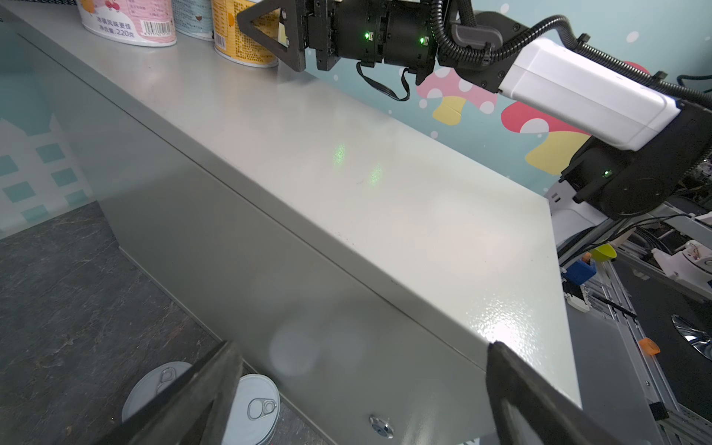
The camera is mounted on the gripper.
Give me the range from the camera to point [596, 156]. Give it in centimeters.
~33.4 centimeters
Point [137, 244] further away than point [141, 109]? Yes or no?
yes
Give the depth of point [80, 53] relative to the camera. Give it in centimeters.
~20.5 centimeters
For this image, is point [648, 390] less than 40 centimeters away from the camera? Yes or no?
no
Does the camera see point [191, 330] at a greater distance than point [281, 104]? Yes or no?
yes
